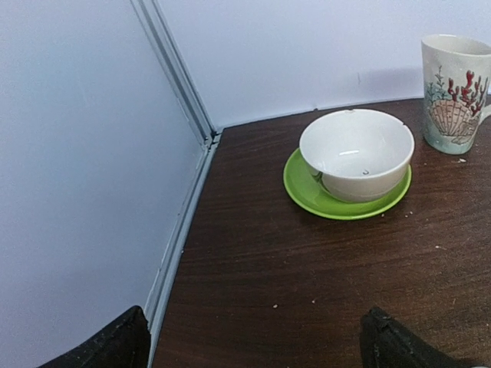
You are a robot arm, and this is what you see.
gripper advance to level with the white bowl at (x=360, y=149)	8.5 inches
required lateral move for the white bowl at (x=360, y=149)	right
